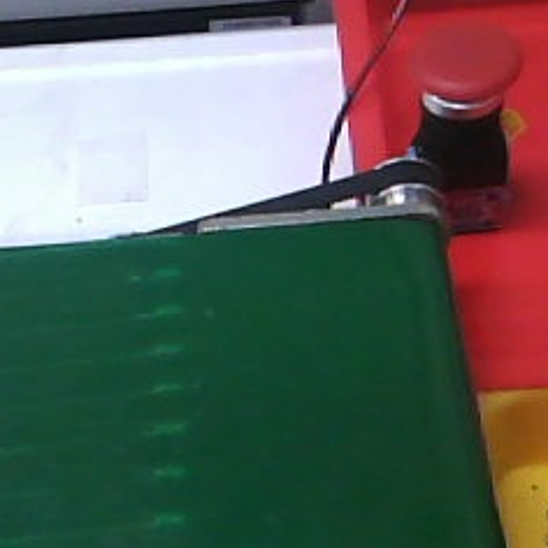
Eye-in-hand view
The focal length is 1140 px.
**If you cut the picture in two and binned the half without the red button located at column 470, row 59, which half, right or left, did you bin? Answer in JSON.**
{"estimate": "left"}

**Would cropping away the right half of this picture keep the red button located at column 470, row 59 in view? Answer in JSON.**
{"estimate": "no"}

